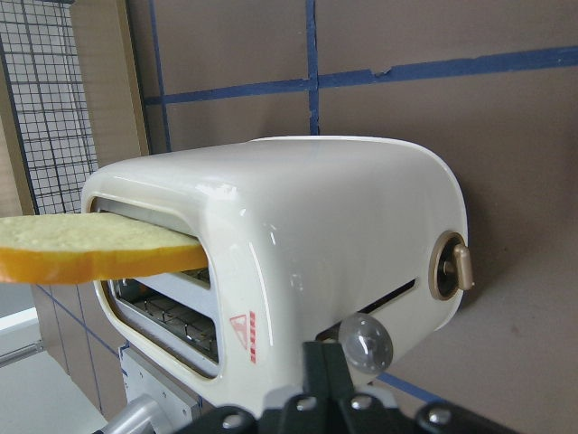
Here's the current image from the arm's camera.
Report the depth value at the spot at (123, 368).
A. 43.7 cm
B. 78.0 cm
C. 139.2 cm
D. 248.2 cm
Answer:
B
Depth estimate for the spot at (179, 17), please.
A. 44.2 cm
B. 91.3 cm
C. 390.6 cm
D. 188.9 cm
Answer:
A
The spot at (508, 363) is how far from the camera?
A. 41.4 cm
B. 26.9 cm
Answer:
B
what depth is the spot at (191, 405) at
A. 43.4 cm
B. 61.2 cm
C. 86.2 cm
Answer:
B
Work out how far the spot at (325, 265) is from the camera's viewpoint.
A. 33.7 cm
B. 64.4 cm
C. 17.6 cm
D. 123.4 cm
Answer:
C
If I'm looking through this camera, how far away is the spot at (221, 402)?
A. 37.3 cm
B. 115.1 cm
C. 65.5 cm
D. 21.2 cm
Answer:
D
Quick one: depth of the spot at (547, 296)?
A. 188.0 cm
B. 48.1 cm
C. 95.1 cm
D. 24.3 cm
Answer:
D
How far does the spot at (508, 363) sit from the spot at (221, 402)?
A. 79.2 cm
B. 18.4 cm
C. 38.2 cm
Answer:
B
